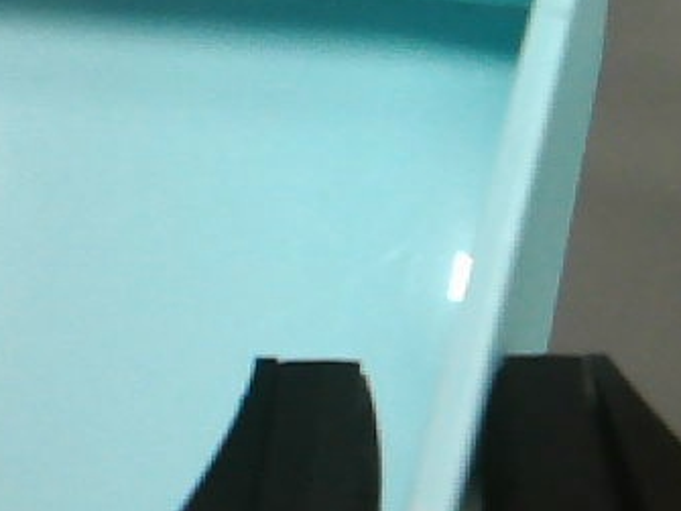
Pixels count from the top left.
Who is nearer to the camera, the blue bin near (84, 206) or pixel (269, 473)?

pixel (269, 473)

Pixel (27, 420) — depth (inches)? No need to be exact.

9

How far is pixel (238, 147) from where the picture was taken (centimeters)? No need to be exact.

23

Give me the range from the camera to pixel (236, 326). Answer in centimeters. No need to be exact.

22

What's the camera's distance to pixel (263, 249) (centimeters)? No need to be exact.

22

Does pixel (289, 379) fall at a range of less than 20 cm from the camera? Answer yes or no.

Yes.

